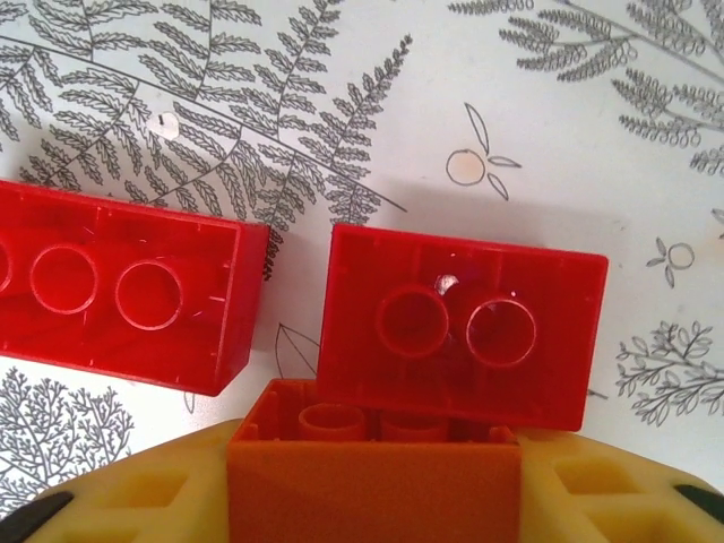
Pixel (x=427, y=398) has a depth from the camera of 78 millimetres.
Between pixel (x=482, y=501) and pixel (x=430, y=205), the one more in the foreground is pixel (x=482, y=501).
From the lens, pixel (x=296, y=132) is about 98 millimetres away.
